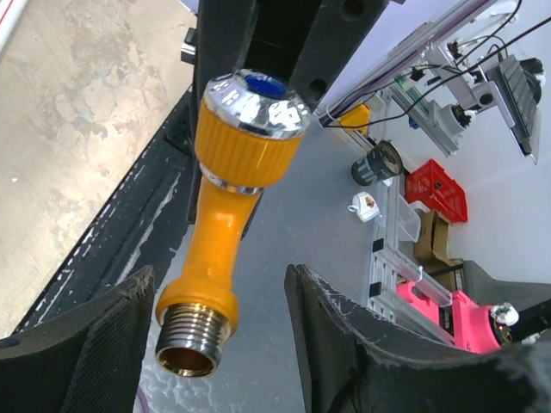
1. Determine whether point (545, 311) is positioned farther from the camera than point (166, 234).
yes
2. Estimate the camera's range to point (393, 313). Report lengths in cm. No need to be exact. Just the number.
77
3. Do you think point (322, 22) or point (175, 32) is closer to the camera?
point (322, 22)
